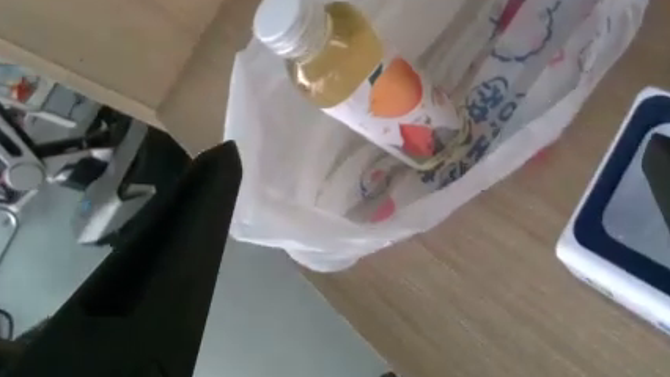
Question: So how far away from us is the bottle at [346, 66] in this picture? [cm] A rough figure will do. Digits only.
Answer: 30

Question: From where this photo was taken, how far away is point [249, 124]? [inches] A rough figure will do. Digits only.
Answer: 15

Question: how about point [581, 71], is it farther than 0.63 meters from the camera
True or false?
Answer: False.

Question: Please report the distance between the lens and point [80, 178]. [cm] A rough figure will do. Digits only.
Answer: 216

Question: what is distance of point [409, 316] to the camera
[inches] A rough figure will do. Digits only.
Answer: 15

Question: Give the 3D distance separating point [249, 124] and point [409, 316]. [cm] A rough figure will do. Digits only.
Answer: 18

